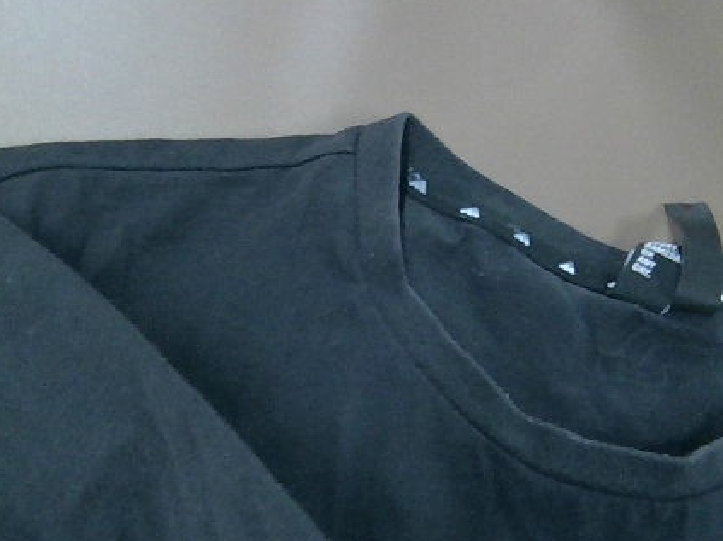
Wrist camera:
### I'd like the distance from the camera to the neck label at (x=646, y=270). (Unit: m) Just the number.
0.286

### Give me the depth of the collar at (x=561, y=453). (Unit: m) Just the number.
0.250

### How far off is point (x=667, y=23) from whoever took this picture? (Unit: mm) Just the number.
363

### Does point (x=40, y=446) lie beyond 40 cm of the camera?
no

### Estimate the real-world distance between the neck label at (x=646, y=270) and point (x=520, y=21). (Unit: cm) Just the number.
12.1

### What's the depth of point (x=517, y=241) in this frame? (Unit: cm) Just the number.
27.8

